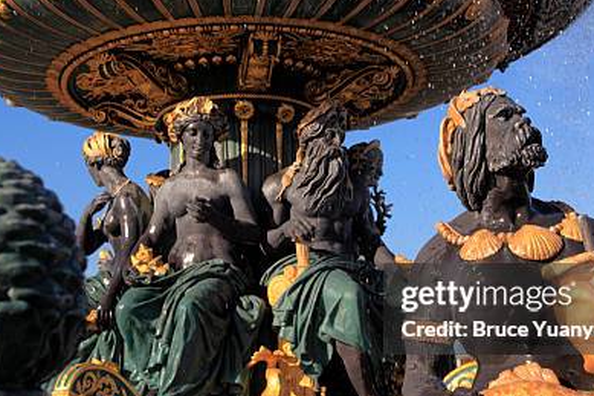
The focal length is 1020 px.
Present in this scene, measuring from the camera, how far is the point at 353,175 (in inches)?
295

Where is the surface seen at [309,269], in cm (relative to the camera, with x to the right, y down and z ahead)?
(8, 45, 645)

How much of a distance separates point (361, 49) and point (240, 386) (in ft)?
9.22

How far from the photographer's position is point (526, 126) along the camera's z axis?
3.44 meters

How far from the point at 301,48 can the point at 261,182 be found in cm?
109

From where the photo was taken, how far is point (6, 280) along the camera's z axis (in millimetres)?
1510

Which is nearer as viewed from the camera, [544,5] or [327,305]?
[327,305]

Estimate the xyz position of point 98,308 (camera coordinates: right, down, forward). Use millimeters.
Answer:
(-1361, 754, 7010)

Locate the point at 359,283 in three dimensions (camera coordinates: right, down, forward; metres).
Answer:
(0.39, 0.53, 6.37)

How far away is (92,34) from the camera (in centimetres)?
747

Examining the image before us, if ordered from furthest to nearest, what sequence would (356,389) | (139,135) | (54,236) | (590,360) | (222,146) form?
1. (139,135)
2. (222,146)
3. (356,389)
4. (590,360)
5. (54,236)

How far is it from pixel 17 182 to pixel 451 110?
2.25 metres

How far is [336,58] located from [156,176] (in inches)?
67.4

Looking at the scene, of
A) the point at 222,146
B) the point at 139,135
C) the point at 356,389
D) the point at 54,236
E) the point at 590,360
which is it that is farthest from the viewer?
the point at 139,135

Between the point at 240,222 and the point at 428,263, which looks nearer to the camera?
the point at 428,263

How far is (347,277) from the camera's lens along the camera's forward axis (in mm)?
6356

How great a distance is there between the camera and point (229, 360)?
21.3ft

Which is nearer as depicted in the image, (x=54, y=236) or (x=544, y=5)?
(x=54, y=236)

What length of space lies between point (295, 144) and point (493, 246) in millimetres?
4881

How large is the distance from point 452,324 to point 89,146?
5419 mm

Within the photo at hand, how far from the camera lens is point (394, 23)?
292 inches

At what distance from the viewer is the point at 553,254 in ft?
10.8

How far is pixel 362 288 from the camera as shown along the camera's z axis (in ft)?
20.9
